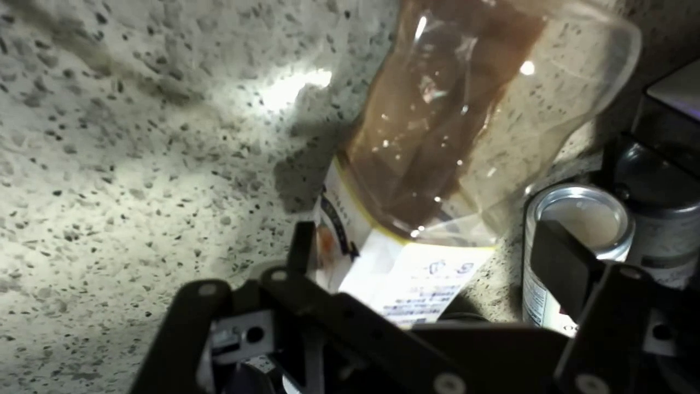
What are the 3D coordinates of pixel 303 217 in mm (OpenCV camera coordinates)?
(-23, 9, 183)

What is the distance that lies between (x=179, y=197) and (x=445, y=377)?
4.80 inches

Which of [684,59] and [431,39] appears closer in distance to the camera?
[431,39]

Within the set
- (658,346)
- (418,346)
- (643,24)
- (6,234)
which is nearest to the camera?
(418,346)

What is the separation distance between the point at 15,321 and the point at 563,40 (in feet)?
0.835

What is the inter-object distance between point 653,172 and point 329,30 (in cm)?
18.1

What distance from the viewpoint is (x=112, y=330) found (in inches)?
7.36

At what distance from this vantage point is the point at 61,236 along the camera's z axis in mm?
148

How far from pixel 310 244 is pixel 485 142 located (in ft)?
0.343

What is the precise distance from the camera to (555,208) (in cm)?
23.0

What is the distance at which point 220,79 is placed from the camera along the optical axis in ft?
0.431

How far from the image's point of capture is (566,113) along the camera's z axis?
0.203 metres

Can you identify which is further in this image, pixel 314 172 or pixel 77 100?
pixel 314 172

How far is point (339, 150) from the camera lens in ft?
0.526

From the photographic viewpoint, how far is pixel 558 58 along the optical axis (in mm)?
174

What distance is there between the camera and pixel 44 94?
0.384 feet

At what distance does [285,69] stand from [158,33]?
0.129 feet

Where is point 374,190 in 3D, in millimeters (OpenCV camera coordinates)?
(8, -3, 143)

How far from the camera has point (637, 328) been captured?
8.8 cm

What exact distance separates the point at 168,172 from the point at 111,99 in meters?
0.031

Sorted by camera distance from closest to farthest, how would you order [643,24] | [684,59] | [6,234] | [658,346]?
[658,346] < [6,234] < [643,24] < [684,59]

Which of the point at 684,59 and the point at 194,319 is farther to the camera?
the point at 684,59

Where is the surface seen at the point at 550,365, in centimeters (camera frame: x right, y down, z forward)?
(4.2, 3.5, 8.4)
